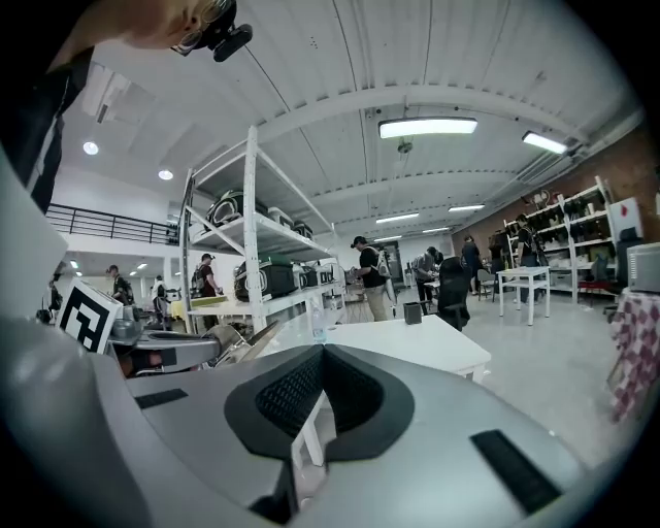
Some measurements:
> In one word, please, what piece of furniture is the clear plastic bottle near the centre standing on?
Table
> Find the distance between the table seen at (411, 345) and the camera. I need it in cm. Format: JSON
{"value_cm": 61}
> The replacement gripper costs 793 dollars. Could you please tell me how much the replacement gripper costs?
793 dollars
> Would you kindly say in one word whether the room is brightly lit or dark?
Bright
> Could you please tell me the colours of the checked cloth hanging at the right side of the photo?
Red and white
